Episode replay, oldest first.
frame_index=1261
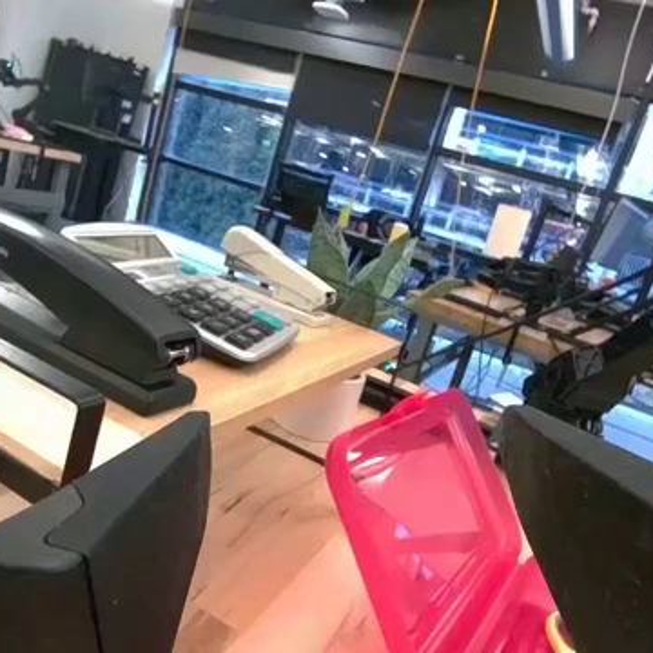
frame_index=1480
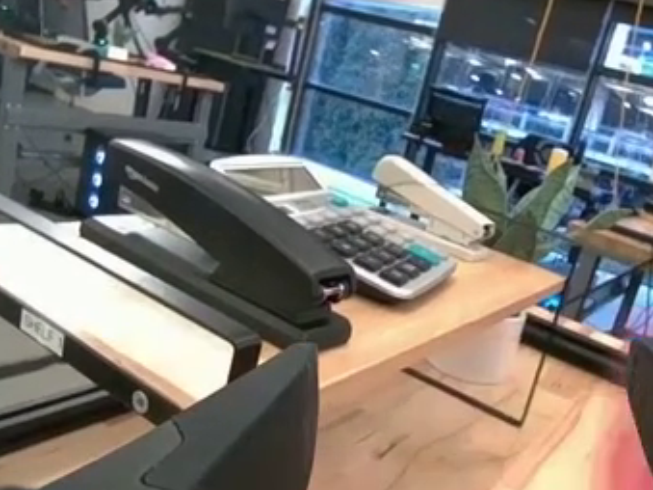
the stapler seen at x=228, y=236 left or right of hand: Left.
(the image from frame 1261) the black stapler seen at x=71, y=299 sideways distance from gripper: 4.8 in to the left.
